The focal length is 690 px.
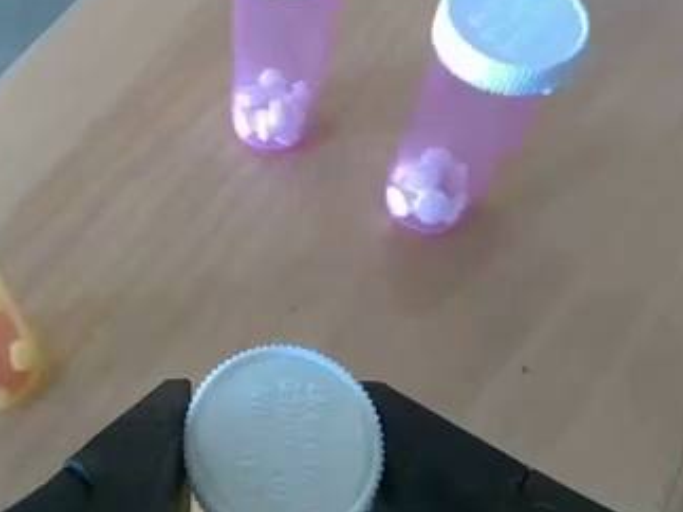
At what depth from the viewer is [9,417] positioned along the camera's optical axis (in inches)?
5.48

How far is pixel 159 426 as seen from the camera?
3.21 inches

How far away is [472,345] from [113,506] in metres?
0.117

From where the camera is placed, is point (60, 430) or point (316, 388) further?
point (60, 430)

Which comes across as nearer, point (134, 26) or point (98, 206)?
point (98, 206)

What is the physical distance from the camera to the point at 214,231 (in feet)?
0.555

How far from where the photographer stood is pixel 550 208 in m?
0.188

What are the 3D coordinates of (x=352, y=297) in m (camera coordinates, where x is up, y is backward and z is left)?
(-0.010, -0.168, -0.002)

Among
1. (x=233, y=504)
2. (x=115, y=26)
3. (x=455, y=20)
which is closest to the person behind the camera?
(x=233, y=504)

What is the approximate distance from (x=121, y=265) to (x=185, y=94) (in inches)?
2.15

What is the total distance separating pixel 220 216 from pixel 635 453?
109 mm

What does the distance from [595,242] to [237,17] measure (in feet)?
0.342

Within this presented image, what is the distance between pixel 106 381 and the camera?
0.484 feet

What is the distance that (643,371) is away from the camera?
0.171m

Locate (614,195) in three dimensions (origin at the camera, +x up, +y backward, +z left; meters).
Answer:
(0.015, -0.193, -0.069)

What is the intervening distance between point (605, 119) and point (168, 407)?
0.160 m

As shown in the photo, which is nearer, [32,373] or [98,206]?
[32,373]

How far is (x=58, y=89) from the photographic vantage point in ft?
0.595

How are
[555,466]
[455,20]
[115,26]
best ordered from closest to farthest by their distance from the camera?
[455,20]
[555,466]
[115,26]

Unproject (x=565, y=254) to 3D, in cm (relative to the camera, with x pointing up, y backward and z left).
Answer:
(0.0, -18.2, -5.4)

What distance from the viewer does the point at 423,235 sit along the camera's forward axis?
0.179 metres

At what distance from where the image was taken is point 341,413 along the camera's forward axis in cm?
9.1

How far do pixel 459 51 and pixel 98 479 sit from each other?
95mm
